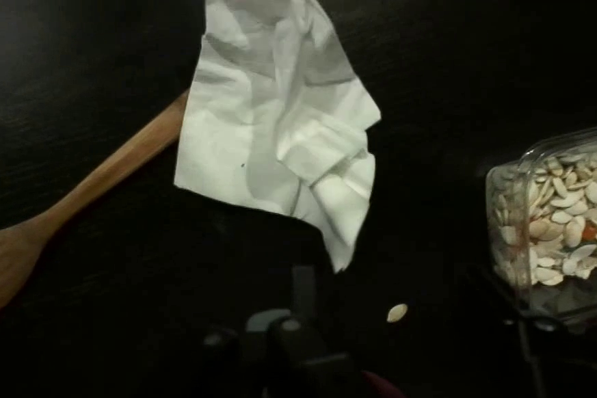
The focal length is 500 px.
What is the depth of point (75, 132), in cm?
32.4
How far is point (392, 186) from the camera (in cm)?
38.0
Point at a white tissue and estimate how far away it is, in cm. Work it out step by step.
Position in the image: (276, 158)
Edge pixels: (186, 109), (367, 143)
Size in pixels = √((367 - 186)² + (143 - 109)²) = 184 px
Real size ≈ 12.7 cm
Distance = focal length × real size / size in pixels = 500 × 12.7 / 184 = 34.5 cm
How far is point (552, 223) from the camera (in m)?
0.382
